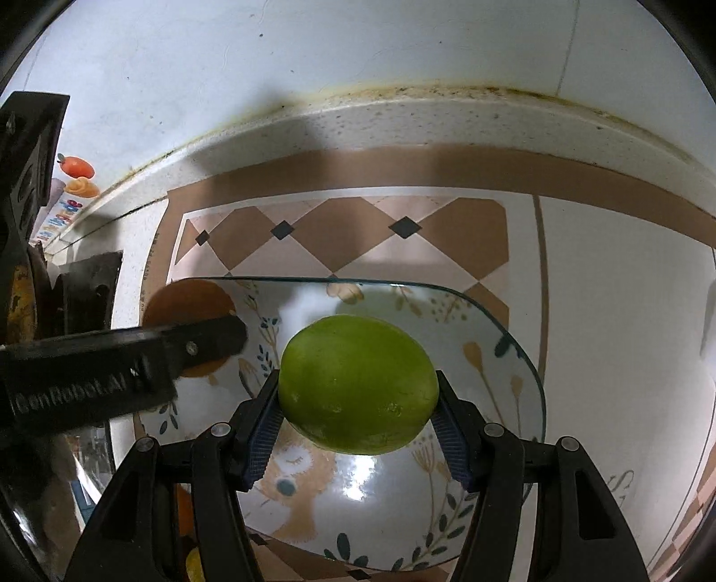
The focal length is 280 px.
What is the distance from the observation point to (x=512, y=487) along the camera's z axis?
48mm

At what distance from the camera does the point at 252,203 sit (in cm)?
19.4

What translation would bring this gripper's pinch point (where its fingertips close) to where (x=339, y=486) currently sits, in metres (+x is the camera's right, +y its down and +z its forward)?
(-0.011, 0.068, 0.005)

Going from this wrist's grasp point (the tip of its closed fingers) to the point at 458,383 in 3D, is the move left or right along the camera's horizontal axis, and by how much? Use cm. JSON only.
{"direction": "right", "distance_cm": 4.9}

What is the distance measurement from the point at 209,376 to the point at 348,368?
0.442 ft

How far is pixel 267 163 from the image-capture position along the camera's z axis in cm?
19.5

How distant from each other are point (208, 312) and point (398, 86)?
16.8 centimetres

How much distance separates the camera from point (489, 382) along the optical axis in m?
0.115

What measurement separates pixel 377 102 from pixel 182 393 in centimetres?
24.2

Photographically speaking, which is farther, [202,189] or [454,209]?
[202,189]

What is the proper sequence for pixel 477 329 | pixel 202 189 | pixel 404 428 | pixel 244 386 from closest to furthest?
pixel 404 428 < pixel 477 329 < pixel 244 386 < pixel 202 189

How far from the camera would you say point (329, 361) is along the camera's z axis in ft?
0.299

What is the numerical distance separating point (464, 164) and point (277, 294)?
0.141 metres

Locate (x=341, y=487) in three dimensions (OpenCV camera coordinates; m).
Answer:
(-0.008, 0.105, 0.133)

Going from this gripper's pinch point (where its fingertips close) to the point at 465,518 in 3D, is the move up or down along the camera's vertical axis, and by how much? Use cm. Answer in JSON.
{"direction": "down", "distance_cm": 7.5}

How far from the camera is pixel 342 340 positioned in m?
0.095

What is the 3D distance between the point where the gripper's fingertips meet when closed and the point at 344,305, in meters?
0.037

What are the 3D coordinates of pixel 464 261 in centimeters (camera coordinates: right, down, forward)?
(6.0, -2.4, 14.5)

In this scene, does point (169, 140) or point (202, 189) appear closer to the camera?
point (169, 140)

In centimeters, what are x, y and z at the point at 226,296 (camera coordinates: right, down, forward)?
(-7.3, -0.4, 14.3)

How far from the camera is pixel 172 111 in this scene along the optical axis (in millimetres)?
133

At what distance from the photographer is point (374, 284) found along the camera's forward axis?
0.419 ft

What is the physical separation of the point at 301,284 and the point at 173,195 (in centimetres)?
21.8

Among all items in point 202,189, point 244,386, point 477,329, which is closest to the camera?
point 477,329

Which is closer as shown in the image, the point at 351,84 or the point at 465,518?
the point at 465,518

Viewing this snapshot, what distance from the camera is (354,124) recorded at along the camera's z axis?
14.9 cm

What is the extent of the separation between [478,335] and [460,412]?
0.043 m
